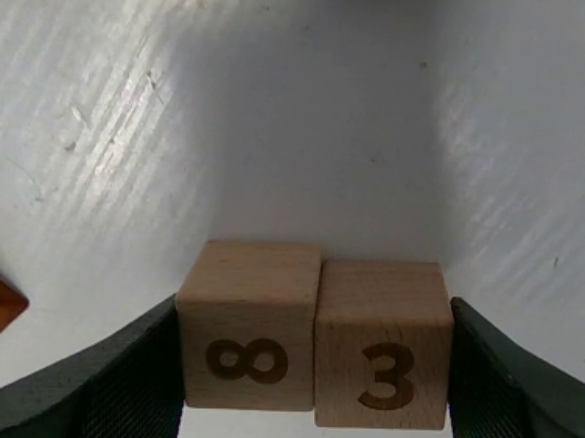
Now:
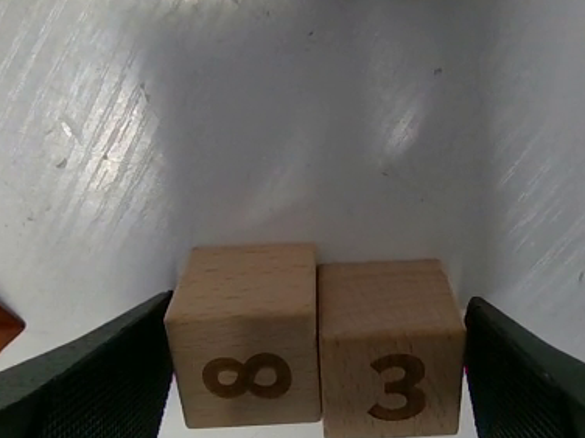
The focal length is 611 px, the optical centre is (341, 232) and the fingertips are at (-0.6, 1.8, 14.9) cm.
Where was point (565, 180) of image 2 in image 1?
[540, 170]
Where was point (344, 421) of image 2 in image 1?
[335, 407]
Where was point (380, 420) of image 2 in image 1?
[369, 408]
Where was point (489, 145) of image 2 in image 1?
[470, 135]
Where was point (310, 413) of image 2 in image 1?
[303, 401]
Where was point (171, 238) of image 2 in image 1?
[172, 220]
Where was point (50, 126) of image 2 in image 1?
[61, 111]
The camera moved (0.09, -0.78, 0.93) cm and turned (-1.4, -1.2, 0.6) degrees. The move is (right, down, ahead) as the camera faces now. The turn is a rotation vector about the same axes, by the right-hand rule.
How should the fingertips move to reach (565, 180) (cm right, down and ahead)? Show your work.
In image 1: (540, 170)
Lens distortion: small
Without the rotation = (540, 170) rotated by (1.4, 1.2, -0.6) degrees = (554, 152)
Shift in y = 152 - 180 = -28 px
Pixels from centre = 152 - 232 = -80 px
Depth = (focal length * move down - pixels from centre * move ahead) / shift = (611 * (-0.78) - (-80) * 0.93) / (-28) = (-476.58 - (-74.4)) / (-28) = -402.18 / (-28) = 14.4 cm
Right of the camera = (x - centre x) * depth / focal length = (565 - 341) * 14.4 / 611 = 5.3 cm
Down from the camera = (y - centre y) * depth / focal length = (180 - 232) * 14.4 / 611 = -1.2 cm
Offset = (right, down, depth) - fingertips = (5.3, -1.2, 14.4) - (-0.6, 1.8, 14.9) = (5.9, -3.0, -0.5) cm
Between the fingers? no
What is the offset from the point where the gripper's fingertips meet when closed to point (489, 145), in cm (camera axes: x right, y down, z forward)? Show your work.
In image 1: (470, 135)
Lens distortion: small
Without the rotation = (470, 135) rotated by (1.4, 1.2, -0.6) degrees = (483, 118)
Shift in y = 118 - 145 = -27 px
Pixels from centre = 118 - 232 = -114 px
Depth = (focal length * move down - pixels from centre * move ahead) / shift = (611 * (-0.78) - (-114) * 0.93) / (-27) = (-476.58 - (-106.02)) / (-27) = -370.56 / (-27) = 13.7 cm
Right of the camera = (x - centre x) * depth / focal length = (489 - 341) * 13.7 / 611 = 3.3 cm
Down from the camera = (y - centre y) * depth / focal length = (145 - 232) * 13.7 / 611 = -2.0 cm
Offset = (right, down, depth) - fingertips = (3.3, -2.0, 13.7) - (-0.6, 1.8, 14.9) = (3.9, -3.8, -1.2) cm
Between the fingers? no
